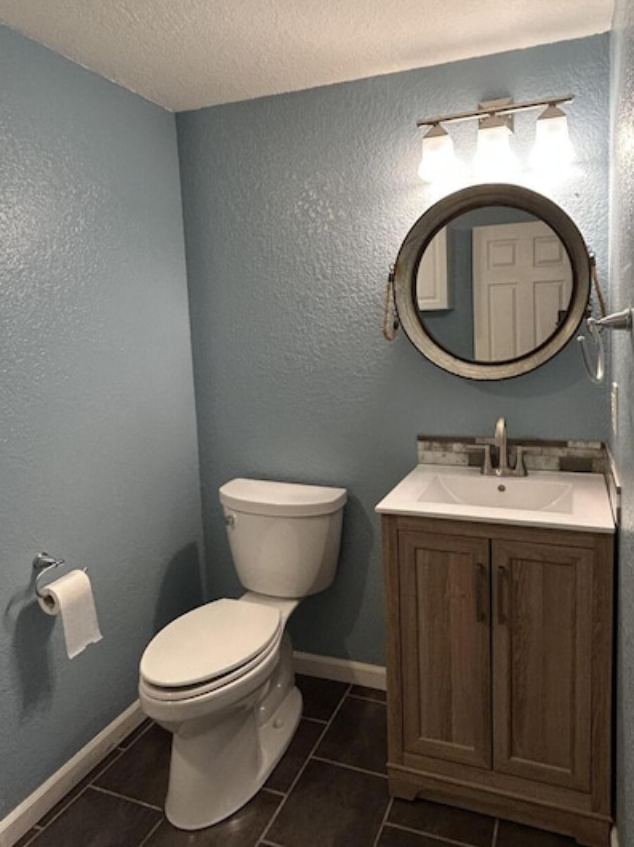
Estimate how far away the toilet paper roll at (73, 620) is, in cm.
161.9
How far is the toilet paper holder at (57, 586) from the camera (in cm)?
161.9
